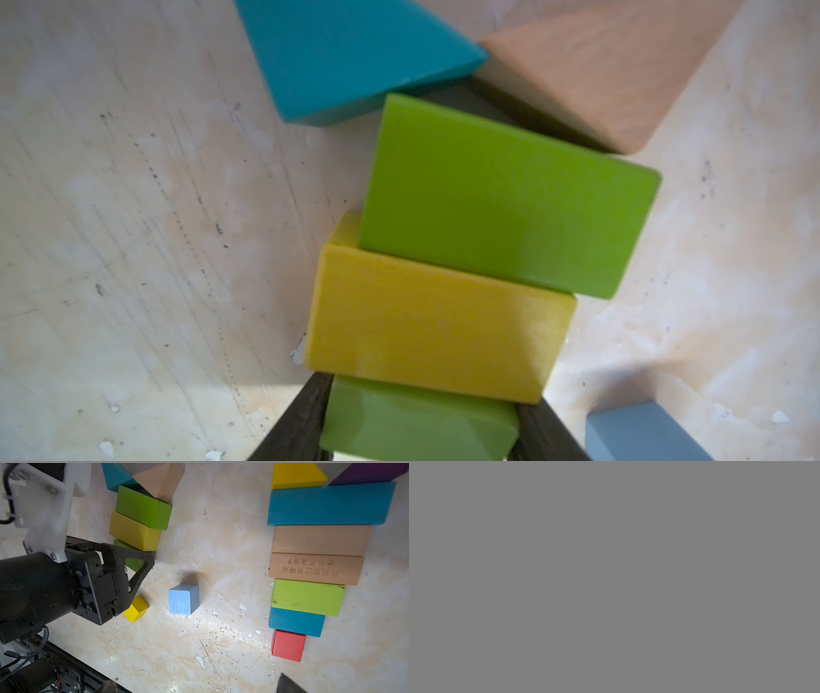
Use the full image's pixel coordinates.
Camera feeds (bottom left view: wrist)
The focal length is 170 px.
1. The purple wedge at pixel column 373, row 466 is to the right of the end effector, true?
Yes.
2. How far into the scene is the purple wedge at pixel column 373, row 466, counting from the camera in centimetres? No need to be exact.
The depth at the purple wedge at pixel column 373, row 466 is 12 cm.
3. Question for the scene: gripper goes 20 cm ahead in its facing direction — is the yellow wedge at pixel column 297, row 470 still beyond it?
No.
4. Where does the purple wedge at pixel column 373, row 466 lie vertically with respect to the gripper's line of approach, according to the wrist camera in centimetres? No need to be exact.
In the gripper frame, the purple wedge at pixel column 373, row 466's up/down displacement from the approach line is 11 cm up.
